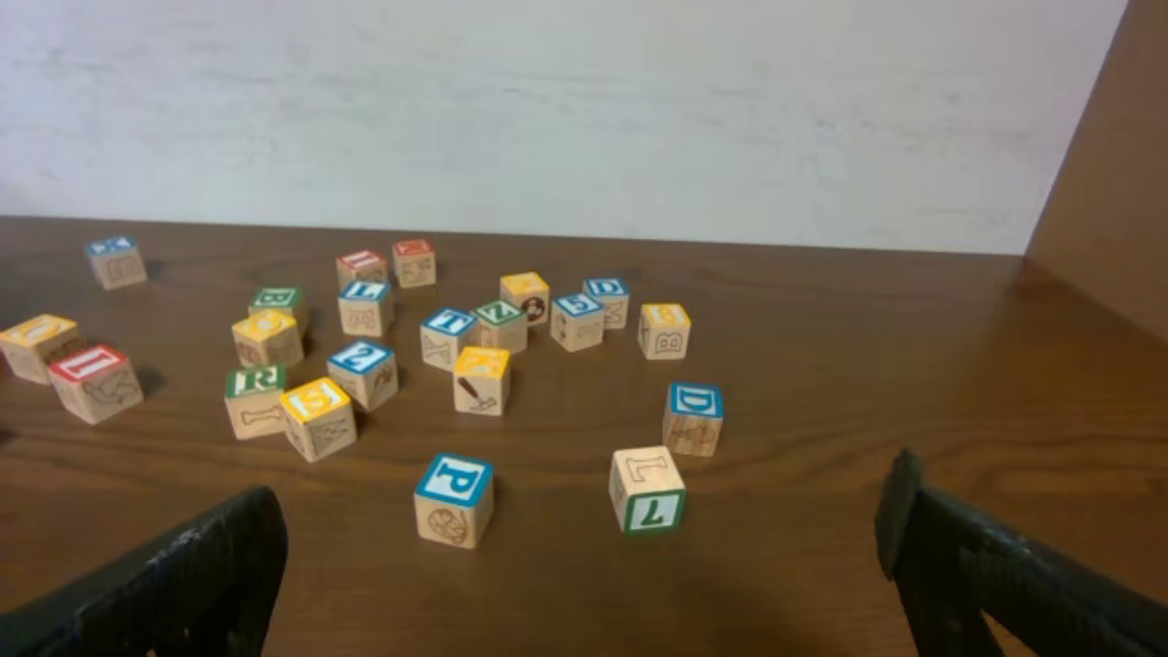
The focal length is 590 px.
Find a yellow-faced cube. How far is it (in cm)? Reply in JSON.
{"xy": [318, 404], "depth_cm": 32.1}
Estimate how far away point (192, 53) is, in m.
0.519
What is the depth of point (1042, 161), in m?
0.623
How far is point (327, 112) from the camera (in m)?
0.551
